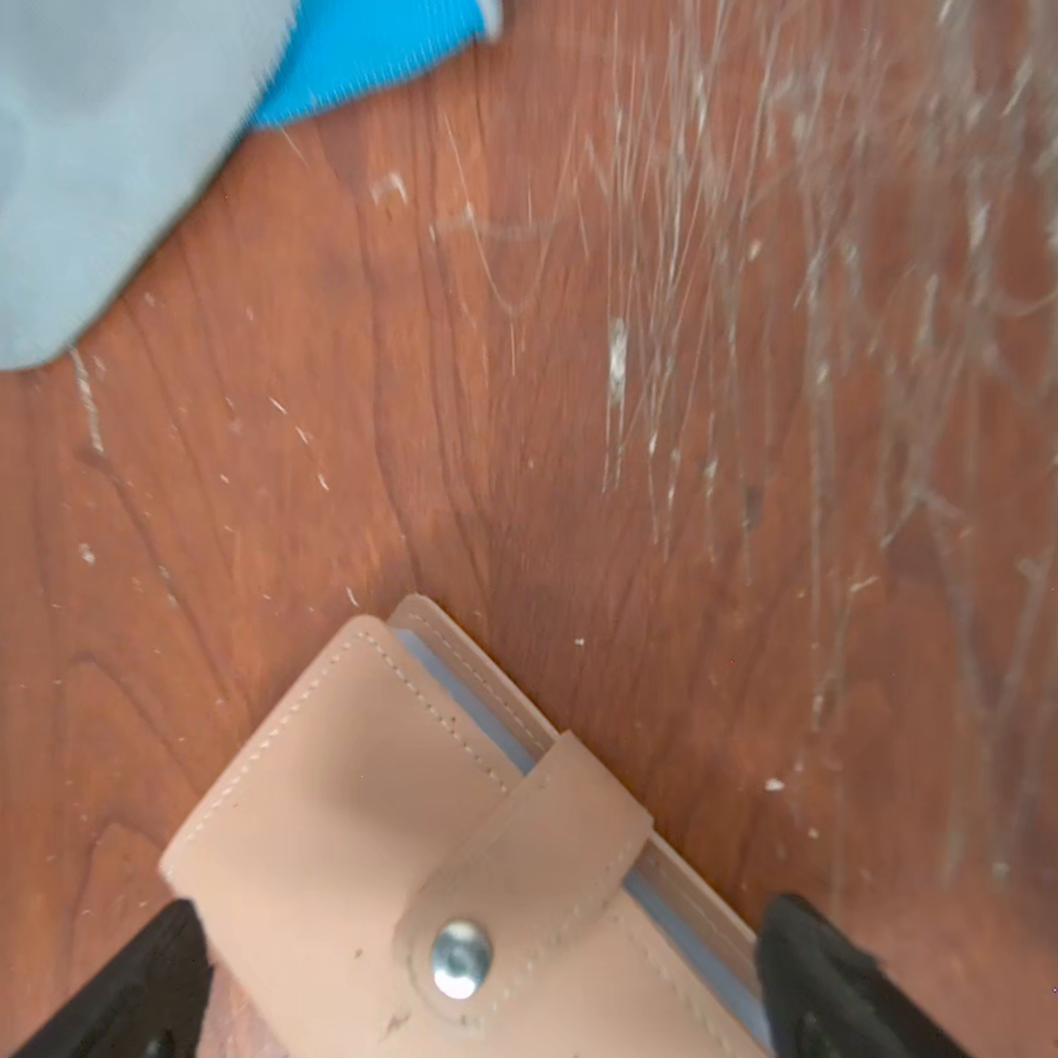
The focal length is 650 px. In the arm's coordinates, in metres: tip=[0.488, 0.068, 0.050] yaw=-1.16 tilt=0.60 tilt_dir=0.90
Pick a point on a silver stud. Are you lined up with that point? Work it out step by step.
Silver stud: pixel (464, 948)
Spot straight below the gripper: (496, 896)
Offset right in the picture ≈ -0.005 m
Offset up in the picture ≈ -0.008 m
Picture right, in the arm's axes = (cos(yaw), sin(yaw)) = (cos(-1.16), sin(-1.16)) = (0.399, -0.917)
Picture up, in the arm's axes = (-sin(yaw), cos(yaw)) = (0.917, 0.399)
Move = offset right · picture right + offset up · picture up = -0.005 · (0.399, -0.917) + (-0.008) · (0.917, 0.399) = (-0.009, 0.001) m
Target = tip + move = (0.488, 0.068) + (-0.009, 0.001) = (0.479, 0.069) m
Length of the move = √((-0.009)² + 0.001²) = 0.009 m
Lined up (within 0.02 m)? 0.009 < 0.02, so yes
